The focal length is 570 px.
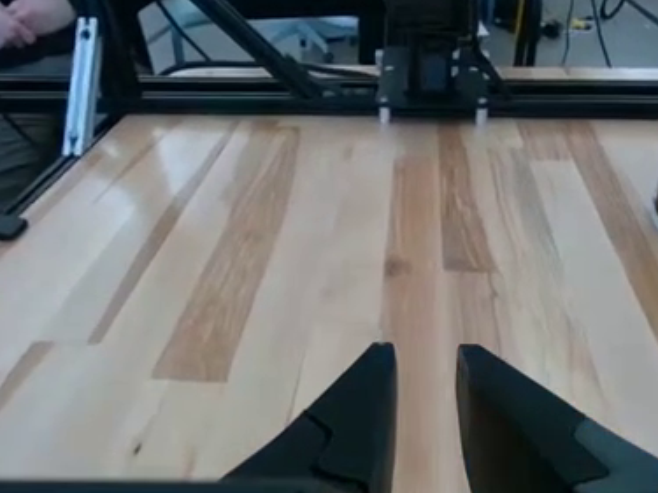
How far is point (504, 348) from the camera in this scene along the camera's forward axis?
13.55 inches

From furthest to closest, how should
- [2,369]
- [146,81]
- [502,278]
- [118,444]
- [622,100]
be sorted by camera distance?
[146,81] > [622,100] > [502,278] > [2,369] > [118,444]

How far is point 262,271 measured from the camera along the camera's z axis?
0.427 metres

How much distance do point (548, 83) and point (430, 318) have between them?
0.428 metres

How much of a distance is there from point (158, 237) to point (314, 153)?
0.189m

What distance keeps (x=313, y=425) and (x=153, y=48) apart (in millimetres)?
798

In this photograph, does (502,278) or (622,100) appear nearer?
(502,278)

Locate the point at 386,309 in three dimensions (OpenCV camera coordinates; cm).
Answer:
(4.0, 4.3, 38.2)

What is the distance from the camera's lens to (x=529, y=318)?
1.198ft

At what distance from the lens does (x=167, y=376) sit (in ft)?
1.132

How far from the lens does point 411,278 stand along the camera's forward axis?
409 mm

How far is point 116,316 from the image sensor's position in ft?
1.296

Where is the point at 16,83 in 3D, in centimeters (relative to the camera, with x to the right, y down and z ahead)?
(-38.4, -20.1, 74.3)

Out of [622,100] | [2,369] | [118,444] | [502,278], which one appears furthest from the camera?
[622,100]

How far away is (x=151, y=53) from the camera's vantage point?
766 millimetres

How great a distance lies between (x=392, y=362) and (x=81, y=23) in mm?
659

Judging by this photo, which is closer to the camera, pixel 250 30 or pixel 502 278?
pixel 502 278

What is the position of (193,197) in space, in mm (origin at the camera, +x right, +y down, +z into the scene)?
(-120, -43, 524)

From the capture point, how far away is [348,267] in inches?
16.69

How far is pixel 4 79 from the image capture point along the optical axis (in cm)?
74.4

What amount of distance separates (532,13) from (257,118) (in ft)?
3.919

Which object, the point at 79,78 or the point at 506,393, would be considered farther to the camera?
the point at 79,78

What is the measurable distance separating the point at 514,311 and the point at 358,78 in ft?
1.435
